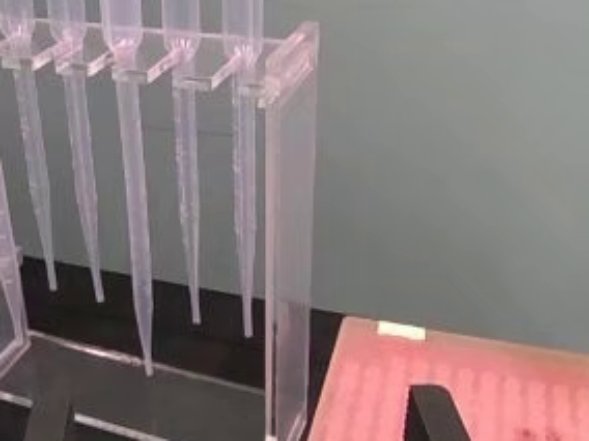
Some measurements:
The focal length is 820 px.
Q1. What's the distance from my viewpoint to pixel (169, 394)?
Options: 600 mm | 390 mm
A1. 390 mm

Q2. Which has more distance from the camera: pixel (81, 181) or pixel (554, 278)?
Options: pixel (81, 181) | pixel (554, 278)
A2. pixel (554, 278)

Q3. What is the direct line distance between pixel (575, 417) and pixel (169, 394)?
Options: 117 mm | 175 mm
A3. 175 mm

